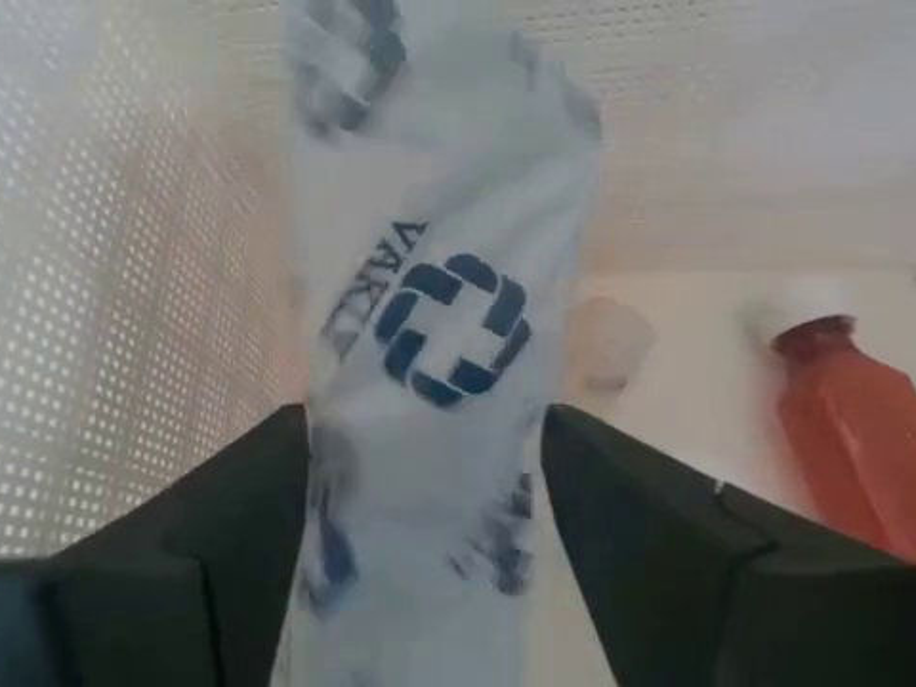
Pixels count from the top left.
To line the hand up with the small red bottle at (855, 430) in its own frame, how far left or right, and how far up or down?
Right by 16.6 centimeters / down by 5.2 centimeters

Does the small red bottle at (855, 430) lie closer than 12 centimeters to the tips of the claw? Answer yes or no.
No

